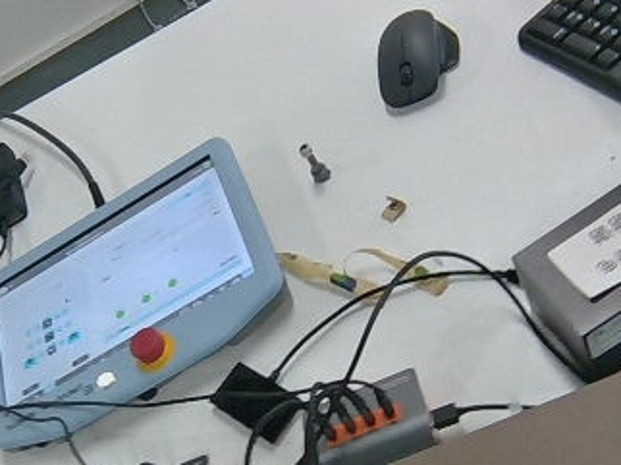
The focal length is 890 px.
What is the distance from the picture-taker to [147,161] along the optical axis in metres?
0.94

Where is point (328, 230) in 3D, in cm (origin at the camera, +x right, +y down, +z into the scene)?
(1.6, -0.1, 78.2)

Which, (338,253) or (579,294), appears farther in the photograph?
(338,253)

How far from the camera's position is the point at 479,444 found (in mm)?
502

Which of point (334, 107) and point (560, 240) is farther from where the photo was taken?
point (334, 107)

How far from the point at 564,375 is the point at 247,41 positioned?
0.54m

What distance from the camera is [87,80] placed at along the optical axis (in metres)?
1.07

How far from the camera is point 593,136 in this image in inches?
28.73

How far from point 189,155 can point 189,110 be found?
10.9cm

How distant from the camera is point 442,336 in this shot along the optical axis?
0.67m

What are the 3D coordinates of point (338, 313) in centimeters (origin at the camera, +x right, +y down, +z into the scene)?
(2.3, 6.5, 71.8)

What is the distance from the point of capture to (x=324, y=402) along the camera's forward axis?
62.0 centimetres

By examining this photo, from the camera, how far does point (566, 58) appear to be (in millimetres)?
770

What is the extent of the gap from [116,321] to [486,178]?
1.115ft

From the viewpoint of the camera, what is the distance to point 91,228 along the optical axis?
0.87 metres

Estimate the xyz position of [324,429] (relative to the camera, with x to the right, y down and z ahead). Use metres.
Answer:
(0.010, 0.137, 0.614)

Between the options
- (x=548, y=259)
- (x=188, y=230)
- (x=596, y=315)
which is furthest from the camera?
(x=188, y=230)

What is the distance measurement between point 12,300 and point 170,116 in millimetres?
260

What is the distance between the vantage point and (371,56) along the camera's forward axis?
0.89m

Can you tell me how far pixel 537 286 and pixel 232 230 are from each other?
293 mm

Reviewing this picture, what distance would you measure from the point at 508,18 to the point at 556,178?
198mm

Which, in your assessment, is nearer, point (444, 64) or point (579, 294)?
point (579, 294)

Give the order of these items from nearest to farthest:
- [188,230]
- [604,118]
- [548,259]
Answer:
1. [548,259]
2. [604,118]
3. [188,230]
